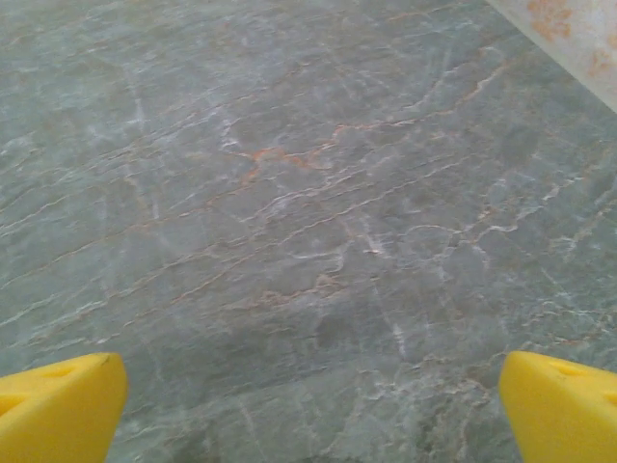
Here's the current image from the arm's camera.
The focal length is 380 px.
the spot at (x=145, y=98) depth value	23.4 centimetres.
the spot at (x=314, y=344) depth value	14.3 centimetres.
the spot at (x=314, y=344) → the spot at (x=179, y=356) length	5.1 centimetres.
